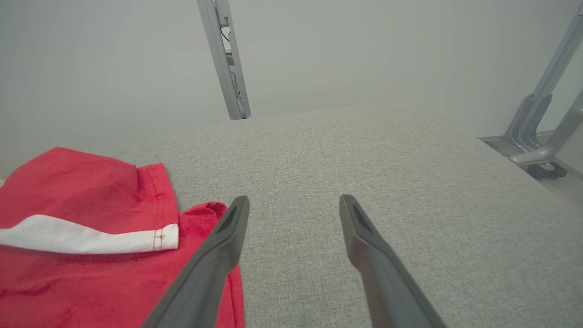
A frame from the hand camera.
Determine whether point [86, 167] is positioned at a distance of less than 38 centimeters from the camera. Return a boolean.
True
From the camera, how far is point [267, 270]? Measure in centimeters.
Point [267, 270] sits about 17.1 centimeters away.
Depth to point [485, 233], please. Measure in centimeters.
Point [485, 233] sits about 18.9 centimeters away.
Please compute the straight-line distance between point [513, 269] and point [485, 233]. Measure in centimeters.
Just about 3.2 centimeters.
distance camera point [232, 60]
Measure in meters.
Its depth is about 0.598 meters.
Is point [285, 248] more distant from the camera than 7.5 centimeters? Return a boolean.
True
